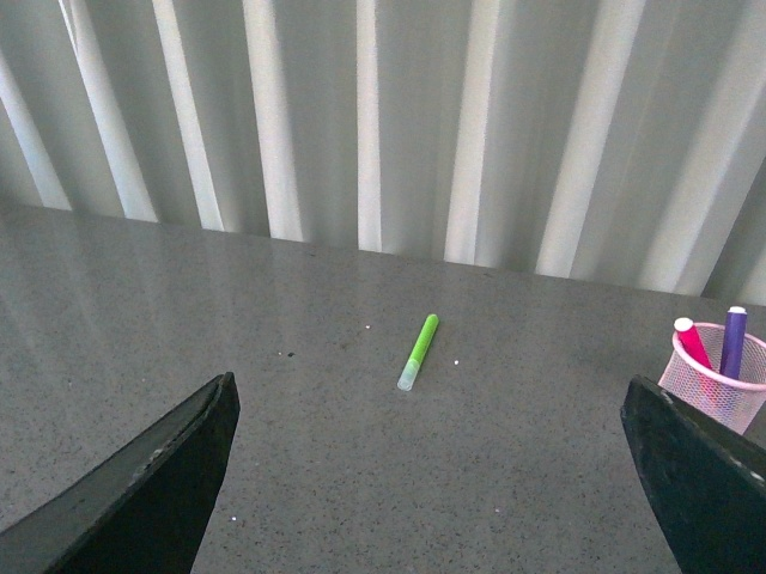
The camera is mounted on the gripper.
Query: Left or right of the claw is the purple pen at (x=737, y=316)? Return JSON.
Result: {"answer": "right"}
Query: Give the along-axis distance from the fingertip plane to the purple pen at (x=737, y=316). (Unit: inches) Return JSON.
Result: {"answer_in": 10.8}
